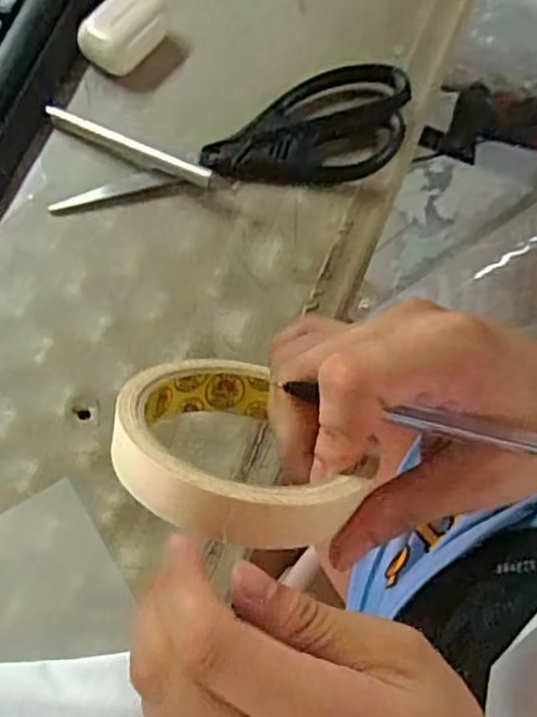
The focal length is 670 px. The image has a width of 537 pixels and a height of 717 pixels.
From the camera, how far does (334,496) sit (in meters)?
0.21

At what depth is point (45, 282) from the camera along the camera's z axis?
37.6 cm

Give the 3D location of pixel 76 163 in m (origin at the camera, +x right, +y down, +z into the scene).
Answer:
(-0.115, -0.103, 0.417)

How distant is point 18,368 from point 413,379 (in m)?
0.21

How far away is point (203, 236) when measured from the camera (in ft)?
1.28

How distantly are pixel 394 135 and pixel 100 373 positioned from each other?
7.84 inches

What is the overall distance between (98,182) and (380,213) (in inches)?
6.11

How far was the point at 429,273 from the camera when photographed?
1.25m

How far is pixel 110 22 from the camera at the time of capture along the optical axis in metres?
0.45

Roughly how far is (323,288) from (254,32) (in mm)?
182

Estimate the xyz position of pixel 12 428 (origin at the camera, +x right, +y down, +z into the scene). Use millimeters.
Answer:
(-131, 36, 328)

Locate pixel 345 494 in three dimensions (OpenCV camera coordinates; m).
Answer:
(0.023, 0.046, 0.217)

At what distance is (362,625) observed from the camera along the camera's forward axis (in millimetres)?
197

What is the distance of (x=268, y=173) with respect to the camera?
0.41 metres

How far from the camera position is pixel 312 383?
0.786ft

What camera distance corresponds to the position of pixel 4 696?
0.754 feet
